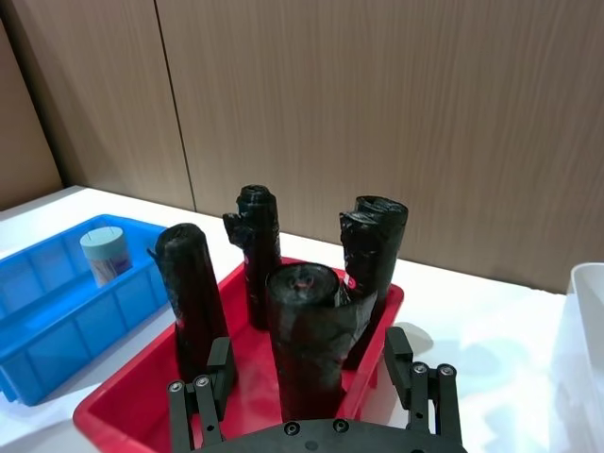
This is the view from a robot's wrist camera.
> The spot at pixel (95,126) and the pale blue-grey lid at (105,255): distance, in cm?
Approximately 42.9 centimetres.
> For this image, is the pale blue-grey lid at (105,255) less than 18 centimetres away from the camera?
nope
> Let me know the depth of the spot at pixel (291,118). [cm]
Its depth is about 53.1 centimetres.
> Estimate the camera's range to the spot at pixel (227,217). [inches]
Looks like 14.3 inches.
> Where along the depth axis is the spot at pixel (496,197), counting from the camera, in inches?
About 17.3 inches.
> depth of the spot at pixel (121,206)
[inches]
It's about 30.1 inches away.
